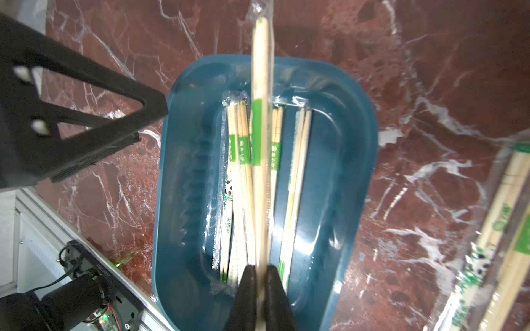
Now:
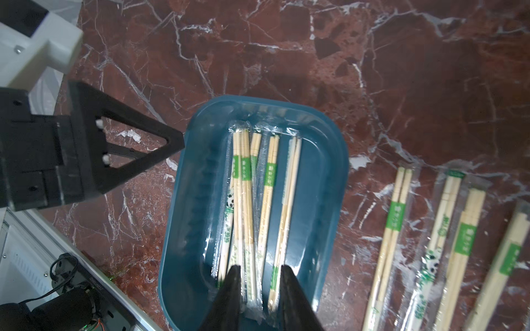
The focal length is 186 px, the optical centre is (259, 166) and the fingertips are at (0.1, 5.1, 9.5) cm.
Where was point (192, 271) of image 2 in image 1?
[192, 262]
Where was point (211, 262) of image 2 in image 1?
[211, 253]
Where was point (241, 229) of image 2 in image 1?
[242, 220]
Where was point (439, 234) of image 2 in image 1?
[494, 227]
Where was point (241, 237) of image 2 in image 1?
[243, 228]
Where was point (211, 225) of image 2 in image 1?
[209, 214]
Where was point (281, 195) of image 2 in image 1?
[287, 180]
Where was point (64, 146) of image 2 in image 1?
out of view
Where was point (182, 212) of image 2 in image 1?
[175, 201]
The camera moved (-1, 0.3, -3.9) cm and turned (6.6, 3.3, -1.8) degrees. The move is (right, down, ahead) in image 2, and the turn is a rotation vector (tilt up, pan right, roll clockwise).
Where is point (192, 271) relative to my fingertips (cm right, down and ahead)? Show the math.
In image 1: (192, 262)
Lens distortion: small
Without the rotation = (192, 262) rotated by (-6.6, -3.3, 1.8) degrees = (171, 291)
Disparity in x = 171 - 192 = -21 px
Pixels from centre = 171 - 259 = -88 px
Depth = (focal length × move right - pixels from centre × move ahead) / disparity = (186 × (-1) - (-88) × (-3.9)) / (-21) = (-186 - 343.2) / (-21) = -529.2 / (-21) = 25.2 cm
Right of the camera ≈ -9.2 cm
Down from the camera ≈ 13.3 cm
From the fingertips = (right, down, depth) - fingertips = (-9.2, 13.3, 25.2) - (0.1, 5.1, 9.5) = (-9.3, 8.2, 15.7) cm
Between the fingers? no
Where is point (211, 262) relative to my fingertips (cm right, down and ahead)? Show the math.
In image 1: (211, 253)
Lens distortion: small
Without the rotation = (211, 253) rotated by (-6.6, -3.3, 1.8) degrees = (193, 281)
Disparity in y = 281 - 262 = 19 px
Pixels from centre = 281 - 166 = 115 px
Depth = (focal length × move down - pixels from centre × move ahead) / disparity = (186 × 0.3 - 115 × (-3.9)) / 19 = (55.8 - (-448.5)) / 19 = 504.3 / 19 = 26.5 cm
Right of the camera ≈ -6.9 cm
Down from the camera ≈ 12.8 cm
From the fingertips = (right, down, depth) - fingertips = (-6.9, 12.8, 26.5) - (0.1, 5.1, 9.5) = (-7.0, 7.7, 17.0) cm
Between the fingers? no
